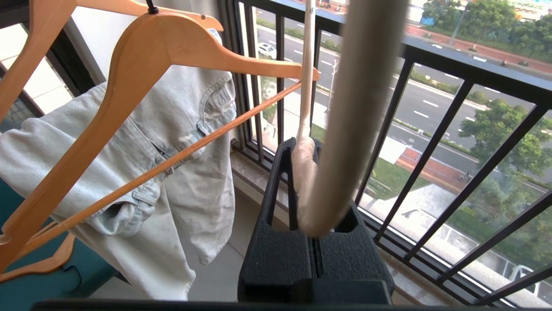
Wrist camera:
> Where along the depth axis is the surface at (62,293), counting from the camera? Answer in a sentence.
That's 76.6 centimeters.
